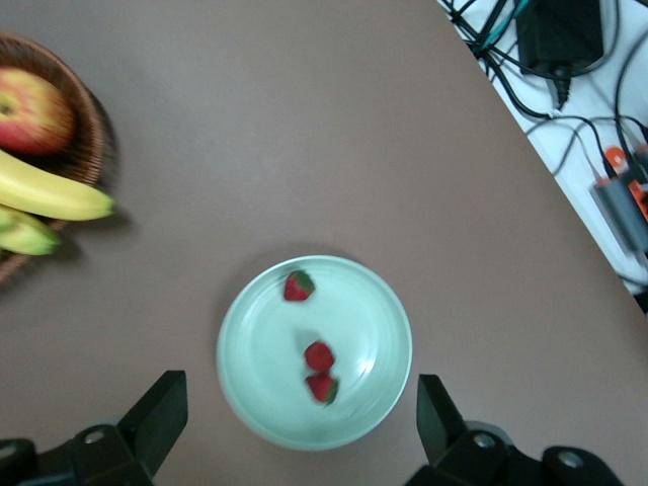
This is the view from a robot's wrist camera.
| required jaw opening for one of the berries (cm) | 2.9 |
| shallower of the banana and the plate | banana |
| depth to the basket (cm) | 37.7 |
